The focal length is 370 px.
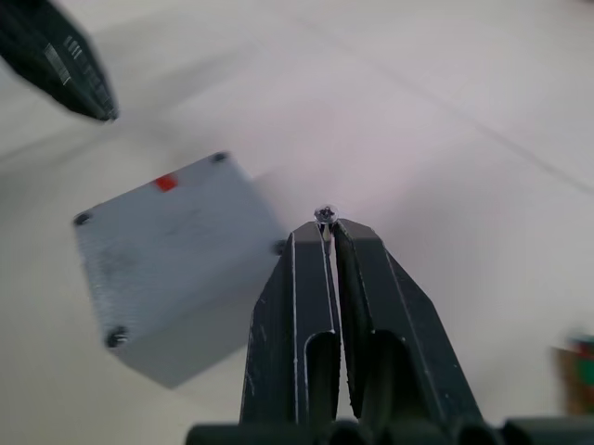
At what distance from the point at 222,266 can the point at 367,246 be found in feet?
0.217

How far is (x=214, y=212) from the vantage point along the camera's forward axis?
0.467 ft

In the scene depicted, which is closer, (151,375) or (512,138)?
(151,375)

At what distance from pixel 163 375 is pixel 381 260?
0.364ft

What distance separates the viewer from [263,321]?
0.064m

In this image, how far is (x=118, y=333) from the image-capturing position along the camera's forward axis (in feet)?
0.378

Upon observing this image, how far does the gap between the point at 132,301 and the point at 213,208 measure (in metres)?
0.045

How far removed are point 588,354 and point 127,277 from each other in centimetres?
19.0

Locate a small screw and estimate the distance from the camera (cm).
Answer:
(325, 213), 11.8 cm

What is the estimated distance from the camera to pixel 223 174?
155 mm

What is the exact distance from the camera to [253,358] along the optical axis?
6.0 cm

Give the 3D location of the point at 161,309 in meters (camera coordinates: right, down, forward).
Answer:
(-0.045, 0.030, 0.119)

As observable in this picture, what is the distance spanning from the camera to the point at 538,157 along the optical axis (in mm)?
223

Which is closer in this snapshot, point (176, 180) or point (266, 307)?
point (266, 307)

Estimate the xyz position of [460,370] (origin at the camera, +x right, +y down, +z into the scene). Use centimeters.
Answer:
(2.7, 2.5, 5.8)

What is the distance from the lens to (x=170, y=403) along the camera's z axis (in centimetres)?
14.9

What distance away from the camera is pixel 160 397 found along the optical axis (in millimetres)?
150
